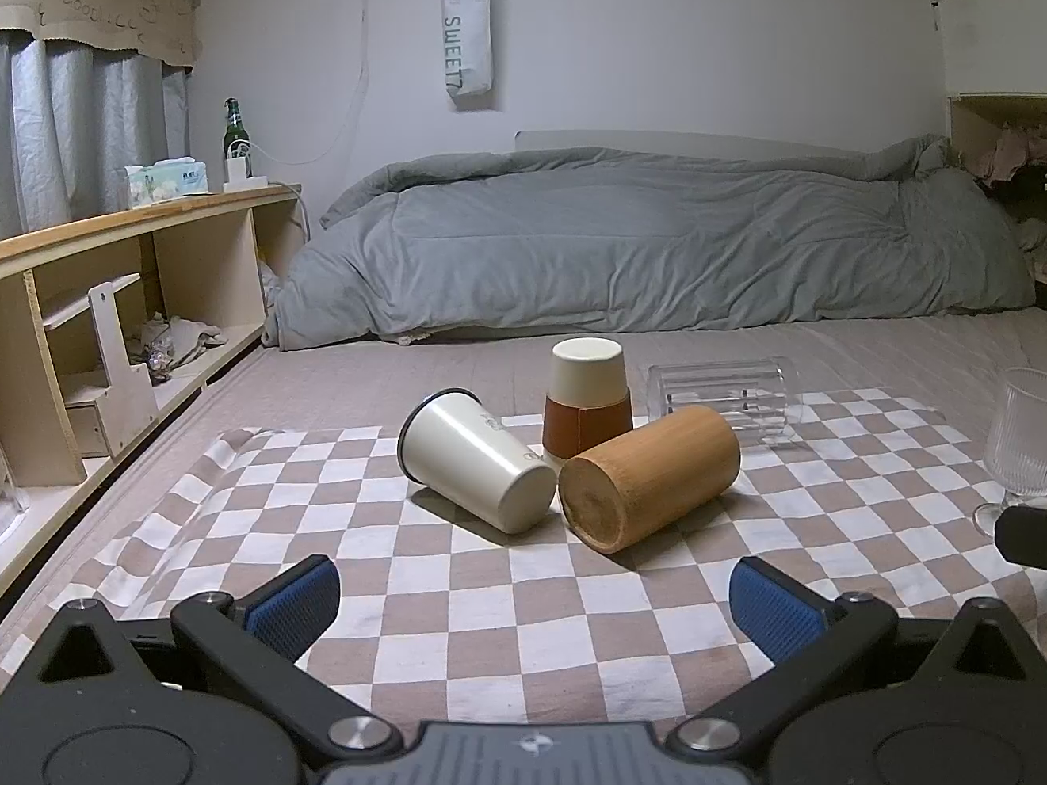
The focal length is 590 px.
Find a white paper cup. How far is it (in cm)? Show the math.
Pixel: (454, 447)
Edge pixels: (412, 411), (535, 522)
Apparent size = sqrt((535 - 412)^2 + (522 - 411)^2) = 166 px
Actual size ≈ 12.5 cm
Distance = focal length * actual size / apparent size = 590 * 12.5 / 166 = 44.4 cm
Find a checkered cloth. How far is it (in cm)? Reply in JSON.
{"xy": [463, 622], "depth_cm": 33.5}
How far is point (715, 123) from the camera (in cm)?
138.7
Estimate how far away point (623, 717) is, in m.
0.265
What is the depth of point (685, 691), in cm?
27.7
